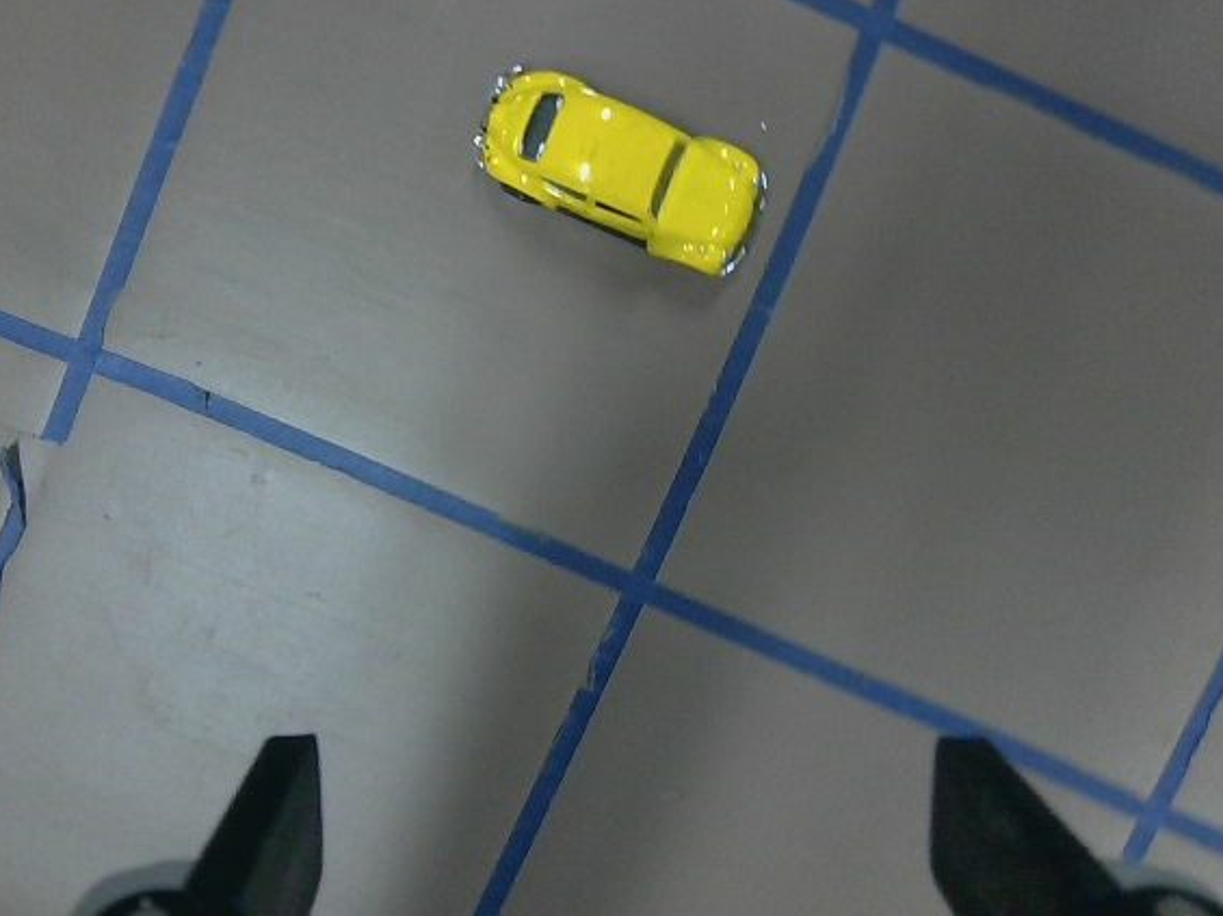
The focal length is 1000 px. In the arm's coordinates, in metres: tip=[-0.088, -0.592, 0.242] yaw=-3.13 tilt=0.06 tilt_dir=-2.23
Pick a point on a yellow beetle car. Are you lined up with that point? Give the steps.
Yellow beetle car: pixel (561, 146)
Spot straight below the gripper: (549, 506)
Error right in the image ≈ 0.005 m
Error up in the image ≈ 0.140 m
Image right, in the arm's axes = (cos(yaw), sin(yaw)) = (cos(-3.13), sin(-3.13)) = (-1.000, -0.012)
Image up, in the arm's axes = (-sin(yaw), cos(yaw)) = (0.012, -1.000)
Move = error right × image right + error up × image up = 0.005 × (-1.000, -0.012) + 0.140 × (0.012, -1.000) = (-0.003, -0.140) m
Goal = tip + move = (-0.088, -0.592) + (-0.003, -0.140) = (-0.091, -0.732) m
Distance to move = √((-0.003)² + (-0.140)²) = 0.140 m
Lined up (within 0.02 m)? 0.140 ≥ 0.02, so no
